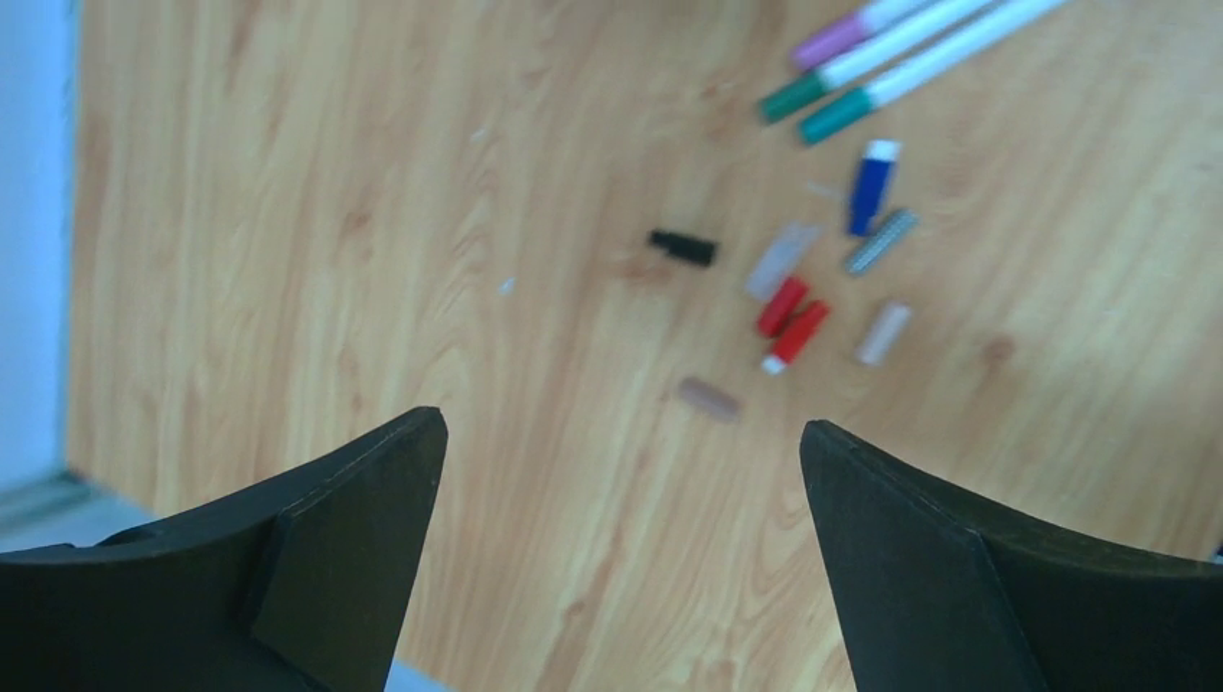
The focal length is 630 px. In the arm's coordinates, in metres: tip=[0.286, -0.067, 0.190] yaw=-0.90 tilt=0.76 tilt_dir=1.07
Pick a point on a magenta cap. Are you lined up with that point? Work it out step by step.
Magenta cap: at (842, 35)
Where the gripper would land if lowered straight down: (746, 329)
Error right in the image ≈ 0.037 m
Error up in the image ≈ 0.132 m
Image right, in the arm's axes = (cos(yaw), sin(yaw)) = (cos(-0.90), sin(-0.90)) = (0.622, -0.783)
Image up, in the arm's axes = (-sin(yaw), cos(yaw)) = (0.783, 0.622)
Move = error right × image right + error up × image up = 0.037 × (0.622, -0.783) + 0.132 × (0.783, 0.622) = (0.126, 0.053) m
Goal = tip + move = (0.286, -0.067) + (0.126, 0.053) = (0.412, -0.014) m
Length of the move = √(0.126² + 0.053²) = 0.137 m
Lined up (within 0.02 m)? 0.137 ≥ 0.02, so no
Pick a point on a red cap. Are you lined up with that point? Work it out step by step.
Red cap: at (770, 323)
Where the gripper would land if lowered straight down: (746, 329)
Error right in the image ≈ 0.013 m
Error up in the image ≈ 0.005 m
Image right, in the arm's axes = (cos(yaw), sin(yaw)) = (cos(-0.90), sin(-0.90)) = (0.622, -0.783)
Image up, in the arm's axes = (-sin(yaw), cos(yaw)) = (0.783, 0.622)
Move = error right × image right + error up × image up = 0.013 × (0.622, -0.783) + 0.005 × (0.783, 0.622) = (0.012, -0.007) m
Goal = tip + move = (0.286, -0.067) + (0.012, -0.007) = (0.298, -0.074) m
Length of the move = √(0.012² + (-0.007)²) = 0.014 m
Lined up (within 0.02 m)? 0.014 < 0.02, so yes
